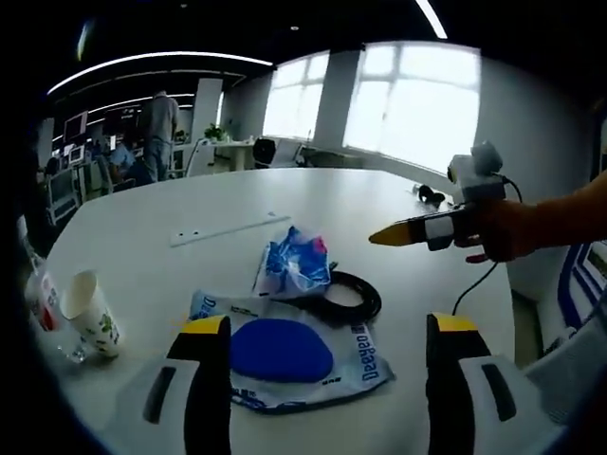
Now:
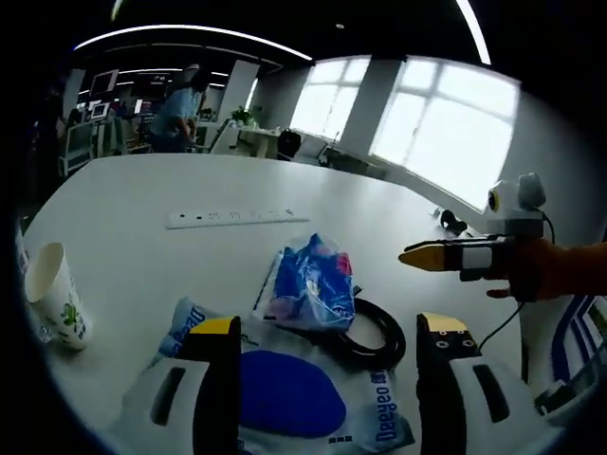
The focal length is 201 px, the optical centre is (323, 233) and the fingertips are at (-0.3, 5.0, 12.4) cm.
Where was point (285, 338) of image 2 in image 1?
[278, 307]
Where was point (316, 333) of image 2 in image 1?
[301, 299]
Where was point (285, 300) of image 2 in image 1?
[274, 279]
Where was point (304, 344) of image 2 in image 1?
[294, 309]
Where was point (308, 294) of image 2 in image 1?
[290, 270]
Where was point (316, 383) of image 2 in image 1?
[305, 338]
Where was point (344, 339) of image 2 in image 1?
[325, 302]
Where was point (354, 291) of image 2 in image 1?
[330, 265]
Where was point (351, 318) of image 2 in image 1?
[327, 283]
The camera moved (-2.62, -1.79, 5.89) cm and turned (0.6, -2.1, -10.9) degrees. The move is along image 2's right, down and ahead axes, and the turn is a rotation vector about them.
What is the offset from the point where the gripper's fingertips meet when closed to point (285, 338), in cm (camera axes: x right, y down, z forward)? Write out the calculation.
In image 1: (278, 307)
Lens distortion: too large to triangulate
Depth by eye ≈ 16.6 cm
Right of the camera ≈ -3.5 cm
Down from the camera ≈ 9.8 cm
Offset = (right, down, depth) − fingertips = (-3.5, 9.8, 16.6) − (-0.3, 5.0, 12.4) = (-3.2, 4.8, 4.2) cm
Would closing now pinch that exact spot? no
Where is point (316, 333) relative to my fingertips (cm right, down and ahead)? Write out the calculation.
In image 1: (301, 299)
Lens distortion: too large to triangulate
Depth by eye ≈ 17.8 cm
Right of the camera ≈ -0.7 cm
Down from the camera ≈ 9.7 cm
Offset = (right, down, depth) − fingertips = (-0.7, 9.7, 17.8) − (-0.3, 5.0, 12.4) = (-0.4, 4.7, 5.4) cm
Would closing now pinch that exact spot? no
